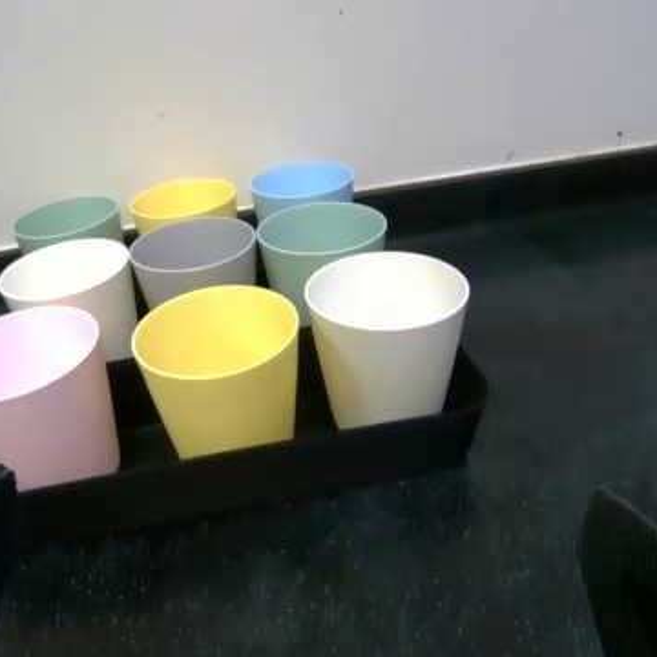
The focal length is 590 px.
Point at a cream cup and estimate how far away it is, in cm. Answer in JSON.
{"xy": [387, 336], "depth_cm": 26.8}
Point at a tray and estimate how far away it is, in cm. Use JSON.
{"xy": [429, 438], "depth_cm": 28.9}
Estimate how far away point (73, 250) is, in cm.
39.6
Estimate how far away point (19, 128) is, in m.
0.474
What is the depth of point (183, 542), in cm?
28.1
